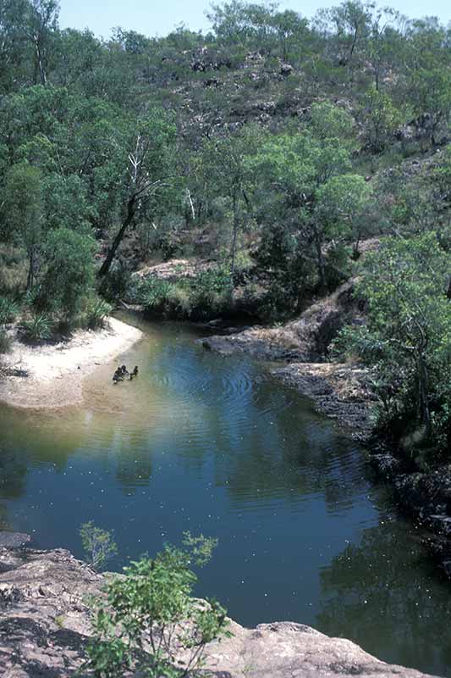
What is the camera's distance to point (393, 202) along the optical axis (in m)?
38.0

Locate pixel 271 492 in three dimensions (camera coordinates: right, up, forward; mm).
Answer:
(1138, -3825, 16703)

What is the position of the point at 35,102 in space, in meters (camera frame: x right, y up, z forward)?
(-12.47, 15.44, 43.94)

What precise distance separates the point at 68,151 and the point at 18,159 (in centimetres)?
594

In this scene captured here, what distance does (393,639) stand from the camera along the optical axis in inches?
452

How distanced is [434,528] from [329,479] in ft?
11.0

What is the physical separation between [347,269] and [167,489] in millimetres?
21958

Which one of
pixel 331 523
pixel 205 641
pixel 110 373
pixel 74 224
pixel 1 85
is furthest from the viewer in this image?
pixel 1 85

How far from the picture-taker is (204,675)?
7371mm

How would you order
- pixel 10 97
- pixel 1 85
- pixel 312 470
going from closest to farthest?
pixel 312 470 < pixel 10 97 < pixel 1 85

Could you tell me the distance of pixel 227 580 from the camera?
41.5 feet

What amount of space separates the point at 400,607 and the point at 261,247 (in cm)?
2915

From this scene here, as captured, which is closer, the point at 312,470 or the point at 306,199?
the point at 312,470

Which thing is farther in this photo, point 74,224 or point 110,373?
point 74,224

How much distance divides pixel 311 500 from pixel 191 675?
9687 mm

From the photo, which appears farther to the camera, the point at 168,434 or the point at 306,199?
the point at 306,199

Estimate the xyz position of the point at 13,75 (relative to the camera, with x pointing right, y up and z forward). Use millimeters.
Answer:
(-17358, 21629, 55031)

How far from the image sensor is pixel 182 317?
123ft

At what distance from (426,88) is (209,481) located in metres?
52.5

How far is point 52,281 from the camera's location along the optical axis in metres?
27.2

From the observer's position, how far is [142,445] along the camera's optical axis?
747 inches

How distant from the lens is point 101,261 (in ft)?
138

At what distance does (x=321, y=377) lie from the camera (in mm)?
26625
